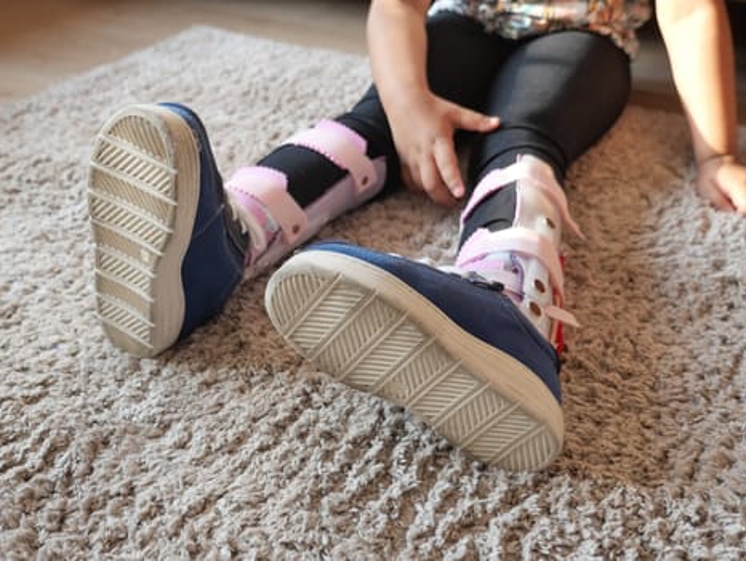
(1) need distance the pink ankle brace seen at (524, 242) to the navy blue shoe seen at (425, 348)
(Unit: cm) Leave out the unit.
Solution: 14.0
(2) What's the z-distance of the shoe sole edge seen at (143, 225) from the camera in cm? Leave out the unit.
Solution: 75.3
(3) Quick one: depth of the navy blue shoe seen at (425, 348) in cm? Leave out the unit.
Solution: 67.7
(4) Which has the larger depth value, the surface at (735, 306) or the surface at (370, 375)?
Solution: surface at (735, 306)
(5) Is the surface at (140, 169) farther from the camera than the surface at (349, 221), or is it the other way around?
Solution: surface at (349, 221)
